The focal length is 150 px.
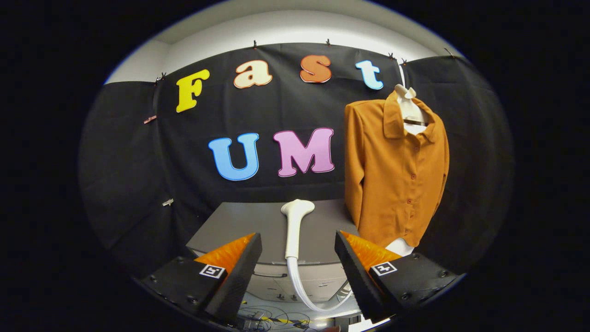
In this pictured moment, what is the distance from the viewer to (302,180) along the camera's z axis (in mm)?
947

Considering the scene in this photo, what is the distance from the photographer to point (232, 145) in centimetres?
81.3

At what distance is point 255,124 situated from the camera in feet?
2.60

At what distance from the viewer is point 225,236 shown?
398 mm

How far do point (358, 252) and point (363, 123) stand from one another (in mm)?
359

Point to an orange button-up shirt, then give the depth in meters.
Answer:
[397, 170], 0.373 meters

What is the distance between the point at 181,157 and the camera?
0.78 meters

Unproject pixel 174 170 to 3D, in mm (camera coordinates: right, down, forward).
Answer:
(-861, -15, 790)

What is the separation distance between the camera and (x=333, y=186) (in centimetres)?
97.4

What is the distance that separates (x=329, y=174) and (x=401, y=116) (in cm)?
66.9

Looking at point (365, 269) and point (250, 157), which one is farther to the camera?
point (250, 157)

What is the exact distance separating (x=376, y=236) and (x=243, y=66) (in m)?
1.17

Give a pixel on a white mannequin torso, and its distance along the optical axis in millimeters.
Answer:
(408, 107), 328 millimeters

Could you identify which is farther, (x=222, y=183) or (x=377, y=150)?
(x=222, y=183)

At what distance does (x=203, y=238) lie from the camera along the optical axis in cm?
37.3

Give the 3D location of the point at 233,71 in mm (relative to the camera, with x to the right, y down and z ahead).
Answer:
(-382, -688, 641)

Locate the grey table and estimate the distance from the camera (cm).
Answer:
(230, 230), 42.7 cm

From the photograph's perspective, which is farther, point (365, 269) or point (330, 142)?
point (330, 142)

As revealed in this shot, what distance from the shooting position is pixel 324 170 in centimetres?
93.6

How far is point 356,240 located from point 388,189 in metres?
0.35
